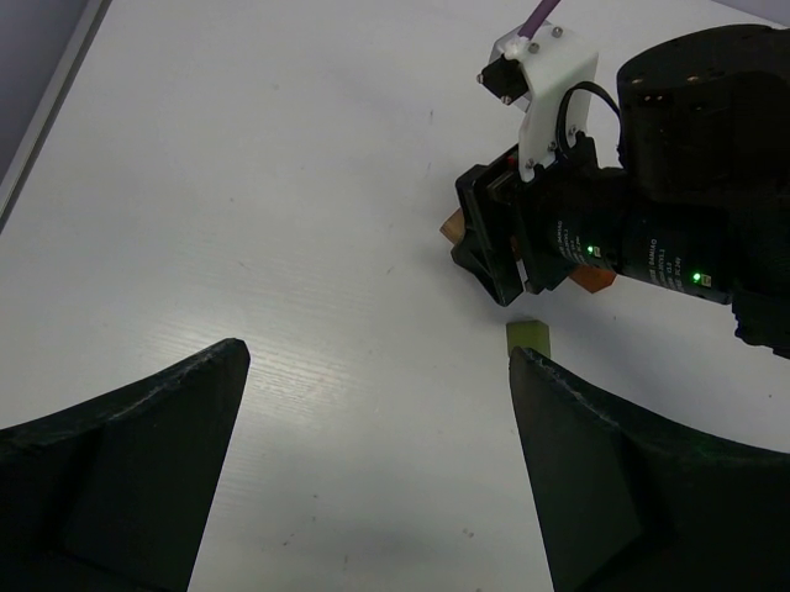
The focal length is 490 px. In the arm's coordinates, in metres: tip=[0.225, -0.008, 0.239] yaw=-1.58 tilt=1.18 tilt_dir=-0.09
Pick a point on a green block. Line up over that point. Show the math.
Green block: pixel (525, 333)
Where the gripper would land: (327, 408)
Error right in the image ≈ 0.157 m
Error up in the image ≈ 0.061 m
Image right, in the arm's axes = (cos(yaw), sin(yaw)) = (cos(-1.58), sin(-1.58)) = (-0.009, -1.000)
Image up, in the arm's axes = (-sin(yaw), cos(yaw)) = (1.000, -0.009)
Move = error right · image right + error up · image up = 0.157 · (-0.009, -1.000) + 0.061 · (1.000, -0.009) = (0.060, -0.158) m
New position = tip + move = (0.225, -0.008) + (0.060, -0.158) = (0.285, -0.166) m
Distance to move = √(0.060² + (-0.158)²) = 0.169 m
Lined up before the move (within 0.02 m)? 0.169 ≥ 0.02, so no
